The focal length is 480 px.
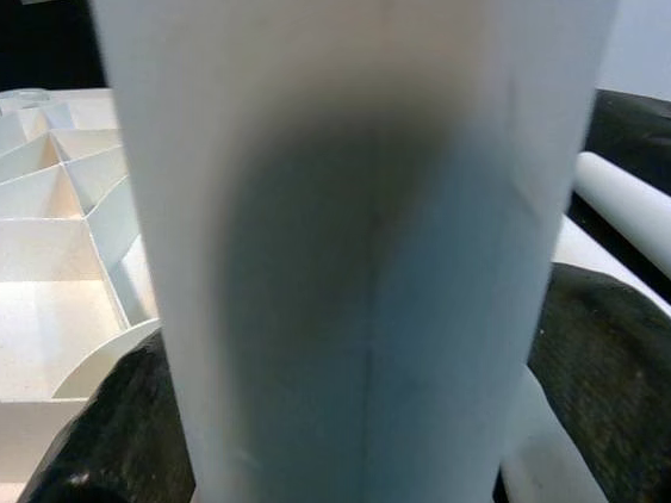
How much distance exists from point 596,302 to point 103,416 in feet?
0.228

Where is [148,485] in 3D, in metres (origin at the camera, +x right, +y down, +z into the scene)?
(-0.023, 0.029, 0.059)

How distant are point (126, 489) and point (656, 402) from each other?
0.065m

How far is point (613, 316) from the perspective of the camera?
68mm

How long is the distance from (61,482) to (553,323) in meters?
0.069

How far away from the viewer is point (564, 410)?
7.1 centimetres

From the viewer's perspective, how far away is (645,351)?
63 millimetres

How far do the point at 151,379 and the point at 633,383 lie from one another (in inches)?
2.50

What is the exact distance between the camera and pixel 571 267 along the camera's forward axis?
77mm

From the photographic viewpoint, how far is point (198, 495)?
0.068 meters

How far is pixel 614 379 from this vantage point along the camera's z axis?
64 millimetres

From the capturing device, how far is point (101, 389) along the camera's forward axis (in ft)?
0.218

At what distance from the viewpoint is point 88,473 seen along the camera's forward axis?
56mm

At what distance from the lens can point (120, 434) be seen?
0.060 meters

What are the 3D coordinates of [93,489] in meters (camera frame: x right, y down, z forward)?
(-0.028, 0.028, 0.055)

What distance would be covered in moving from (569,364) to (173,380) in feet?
0.182

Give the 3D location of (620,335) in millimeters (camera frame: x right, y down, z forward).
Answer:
(38, 11, 66)
